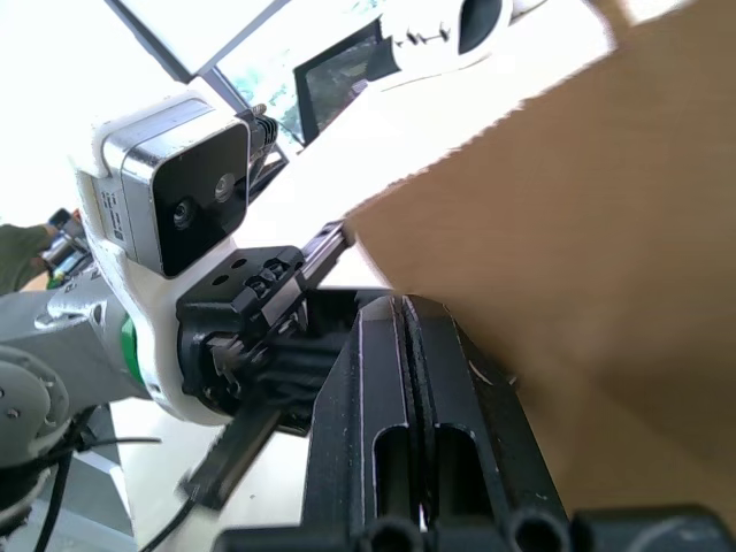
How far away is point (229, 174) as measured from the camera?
0.135 meters

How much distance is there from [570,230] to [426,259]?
0.028 m

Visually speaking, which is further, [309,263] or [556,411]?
[309,263]

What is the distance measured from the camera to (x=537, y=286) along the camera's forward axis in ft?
0.274

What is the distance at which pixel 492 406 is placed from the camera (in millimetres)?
65

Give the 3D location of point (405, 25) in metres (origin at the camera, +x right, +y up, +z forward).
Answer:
(0.052, 0.299, 0.537)

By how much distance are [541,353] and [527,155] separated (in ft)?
0.121

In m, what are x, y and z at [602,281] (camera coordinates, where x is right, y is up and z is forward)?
(0.042, -0.001, 0.080)

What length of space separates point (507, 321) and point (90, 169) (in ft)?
0.340

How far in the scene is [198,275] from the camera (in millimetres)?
152

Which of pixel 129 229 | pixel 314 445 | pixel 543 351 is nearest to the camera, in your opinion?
pixel 314 445

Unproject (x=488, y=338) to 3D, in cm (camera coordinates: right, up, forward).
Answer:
(2.5, -1.2, 9.0)

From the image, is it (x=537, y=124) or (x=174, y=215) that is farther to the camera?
(x=174, y=215)

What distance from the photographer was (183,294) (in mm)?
148

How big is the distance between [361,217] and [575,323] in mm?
48

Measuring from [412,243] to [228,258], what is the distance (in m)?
0.086

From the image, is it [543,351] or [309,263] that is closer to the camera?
[543,351]

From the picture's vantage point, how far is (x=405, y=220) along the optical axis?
0.310 feet

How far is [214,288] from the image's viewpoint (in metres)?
0.144

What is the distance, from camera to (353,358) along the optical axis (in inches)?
2.95

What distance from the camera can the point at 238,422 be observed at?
0.137 m

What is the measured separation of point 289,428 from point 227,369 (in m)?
0.028

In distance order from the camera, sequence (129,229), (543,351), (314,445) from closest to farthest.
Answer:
1. (314,445)
2. (543,351)
3. (129,229)
